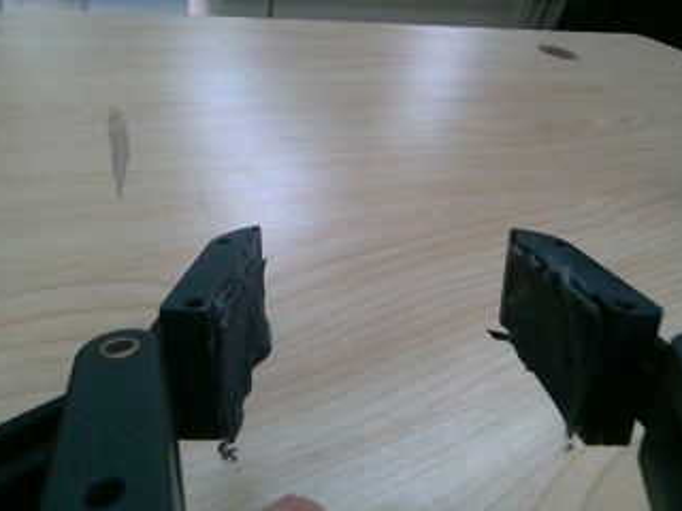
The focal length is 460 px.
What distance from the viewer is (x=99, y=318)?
15.3 cm

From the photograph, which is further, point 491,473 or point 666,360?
point 491,473

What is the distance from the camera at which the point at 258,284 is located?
10.1cm

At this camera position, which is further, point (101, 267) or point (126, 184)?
point (126, 184)

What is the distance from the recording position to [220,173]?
0.230 meters

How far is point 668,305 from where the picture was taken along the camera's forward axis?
0.674ft

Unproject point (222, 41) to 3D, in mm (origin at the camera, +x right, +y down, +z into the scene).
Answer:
(-98, -178, 381)

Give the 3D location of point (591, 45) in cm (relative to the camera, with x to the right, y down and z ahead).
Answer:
(31.7, -26.6, 58.2)

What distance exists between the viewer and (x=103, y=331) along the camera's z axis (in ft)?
0.491

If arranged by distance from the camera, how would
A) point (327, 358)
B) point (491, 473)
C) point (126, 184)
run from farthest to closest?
1. point (126, 184)
2. point (327, 358)
3. point (491, 473)

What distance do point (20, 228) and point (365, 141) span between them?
0.183m

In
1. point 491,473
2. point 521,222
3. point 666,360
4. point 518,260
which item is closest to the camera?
point 666,360

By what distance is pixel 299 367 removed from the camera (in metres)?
0.151

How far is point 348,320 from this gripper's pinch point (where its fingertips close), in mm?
62

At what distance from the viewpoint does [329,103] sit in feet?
1.040

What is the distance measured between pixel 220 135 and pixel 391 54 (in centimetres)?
22.9

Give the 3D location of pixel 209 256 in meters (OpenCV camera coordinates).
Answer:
(-0.025, 0.000, 0.088)

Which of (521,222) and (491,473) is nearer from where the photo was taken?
(491,473)

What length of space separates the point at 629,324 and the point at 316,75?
325mm

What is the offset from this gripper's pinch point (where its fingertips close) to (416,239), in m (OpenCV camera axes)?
(0.025, -0.009, 0.102)

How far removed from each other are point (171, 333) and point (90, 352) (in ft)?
0.037

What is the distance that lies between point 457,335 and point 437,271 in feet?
0.115

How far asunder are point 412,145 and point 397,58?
0.565ft

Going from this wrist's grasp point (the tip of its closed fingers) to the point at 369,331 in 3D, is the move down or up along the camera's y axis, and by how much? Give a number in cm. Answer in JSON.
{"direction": "down", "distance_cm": 2.5}

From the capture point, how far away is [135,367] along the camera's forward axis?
0.063m

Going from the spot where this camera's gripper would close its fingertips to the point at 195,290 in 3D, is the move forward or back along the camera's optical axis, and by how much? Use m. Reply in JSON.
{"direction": "back", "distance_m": 0.036}

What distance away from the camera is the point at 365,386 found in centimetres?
14.9
